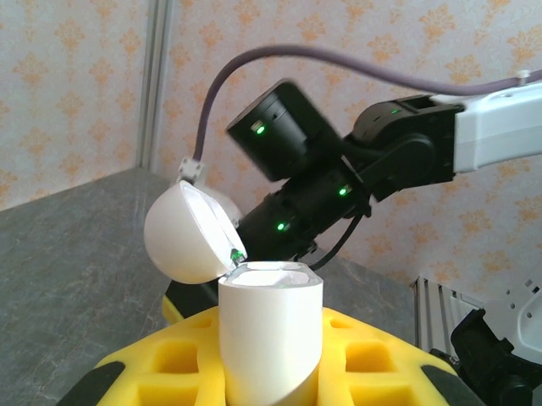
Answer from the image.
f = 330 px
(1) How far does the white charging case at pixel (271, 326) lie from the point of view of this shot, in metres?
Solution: 0.058 metres
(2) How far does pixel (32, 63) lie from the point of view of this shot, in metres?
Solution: 0.546 metres
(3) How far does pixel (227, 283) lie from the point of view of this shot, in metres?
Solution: 0.064 metres
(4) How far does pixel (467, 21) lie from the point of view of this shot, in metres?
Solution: 0.552 metres
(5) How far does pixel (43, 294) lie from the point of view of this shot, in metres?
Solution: 0.436 metres
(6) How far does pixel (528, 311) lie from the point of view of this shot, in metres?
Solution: 0.340 metres
